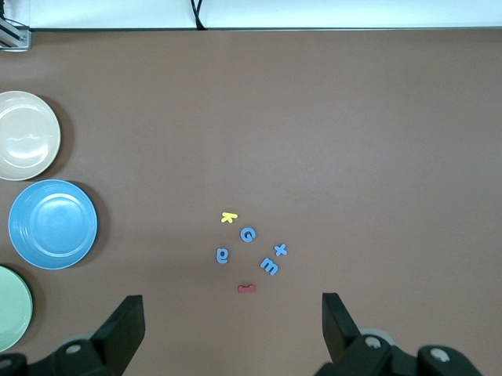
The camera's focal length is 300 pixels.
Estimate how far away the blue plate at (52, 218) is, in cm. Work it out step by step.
True size ≈ 19.8 cm
Edge pixels: (52, 179), (52, 269)
Size in pixels = 269 - 179 = 90 px
Depth = focal length × true size / size in pixels = 300 × 19.8 / 90 = 66.0 cm
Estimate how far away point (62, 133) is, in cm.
68.7
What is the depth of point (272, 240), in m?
0.672
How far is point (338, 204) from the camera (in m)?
0.667
